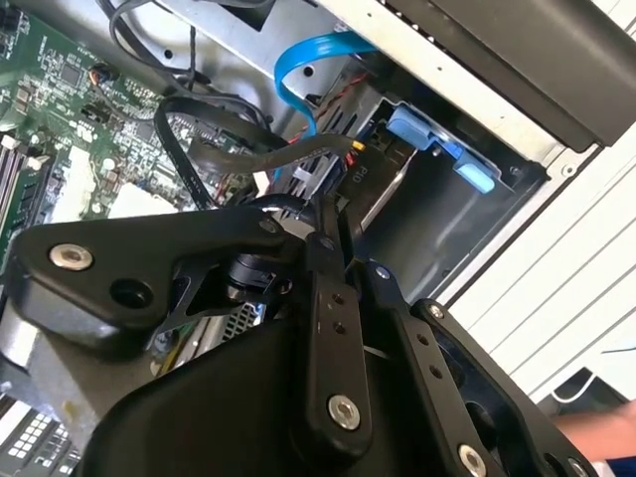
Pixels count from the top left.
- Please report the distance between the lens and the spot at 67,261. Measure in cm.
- That's 7.0 cm.
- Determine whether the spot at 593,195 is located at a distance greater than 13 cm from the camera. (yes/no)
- Yes.
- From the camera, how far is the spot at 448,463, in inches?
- Close to 2.5 in.
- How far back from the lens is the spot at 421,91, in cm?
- About 14.7 cm.
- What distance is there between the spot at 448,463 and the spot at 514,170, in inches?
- The distance is about 4.9 in.
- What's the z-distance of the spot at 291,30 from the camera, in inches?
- I'd say 7.3 in.
